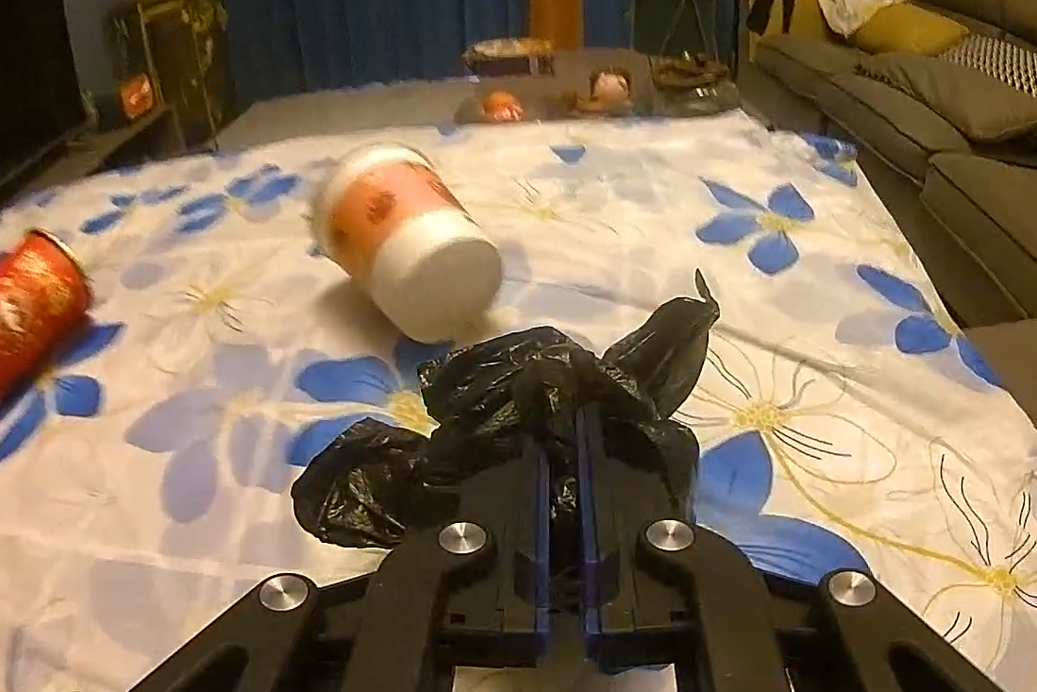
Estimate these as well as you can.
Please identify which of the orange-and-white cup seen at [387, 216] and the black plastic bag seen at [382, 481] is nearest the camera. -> the black plastic bag
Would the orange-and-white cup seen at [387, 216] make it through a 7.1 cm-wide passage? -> yes
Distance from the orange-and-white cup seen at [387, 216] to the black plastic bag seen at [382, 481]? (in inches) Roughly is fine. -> approximately 5 in
